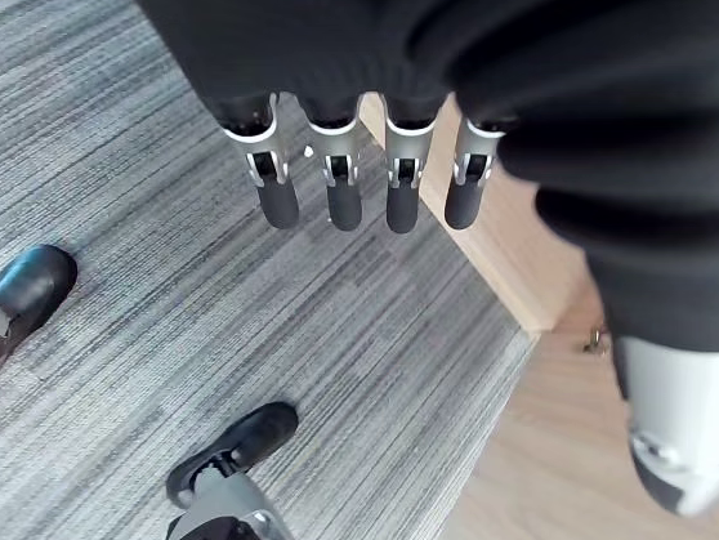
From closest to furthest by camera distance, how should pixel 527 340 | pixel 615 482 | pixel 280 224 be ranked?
pixel 280 224 < pixel 615 482 < pixel 527 340

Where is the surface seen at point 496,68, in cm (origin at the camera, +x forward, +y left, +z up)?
(5.3, -1.8, 2.7)

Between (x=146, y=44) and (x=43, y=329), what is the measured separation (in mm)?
404

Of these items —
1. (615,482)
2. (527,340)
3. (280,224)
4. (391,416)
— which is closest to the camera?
(280,224)

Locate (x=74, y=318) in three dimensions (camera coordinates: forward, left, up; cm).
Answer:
(51.6, 35.8, -6.3)

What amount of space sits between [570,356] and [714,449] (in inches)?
26.47

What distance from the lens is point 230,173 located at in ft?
1.970

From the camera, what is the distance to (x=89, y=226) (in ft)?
1.748

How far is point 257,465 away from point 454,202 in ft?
1.811

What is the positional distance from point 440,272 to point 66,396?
22.55 inches

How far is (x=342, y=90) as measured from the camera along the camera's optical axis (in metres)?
0.074

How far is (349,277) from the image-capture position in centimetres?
64.6

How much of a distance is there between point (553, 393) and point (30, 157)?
2.657 ft

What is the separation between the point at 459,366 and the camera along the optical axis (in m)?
0.700

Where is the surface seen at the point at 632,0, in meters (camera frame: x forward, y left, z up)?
(0.038, -0.027, 0.027)

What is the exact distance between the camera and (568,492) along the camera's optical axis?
48.6 centimetres

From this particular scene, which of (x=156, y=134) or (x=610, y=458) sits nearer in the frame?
(x=610, y=458)

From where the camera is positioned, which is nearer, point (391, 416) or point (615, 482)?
point (615, 482)

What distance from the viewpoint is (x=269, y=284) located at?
601 mm

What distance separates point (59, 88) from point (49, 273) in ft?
0.797

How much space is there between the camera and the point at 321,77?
0.230ft

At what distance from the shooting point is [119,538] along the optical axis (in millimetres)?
498

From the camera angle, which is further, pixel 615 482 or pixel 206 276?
pixel 206 276
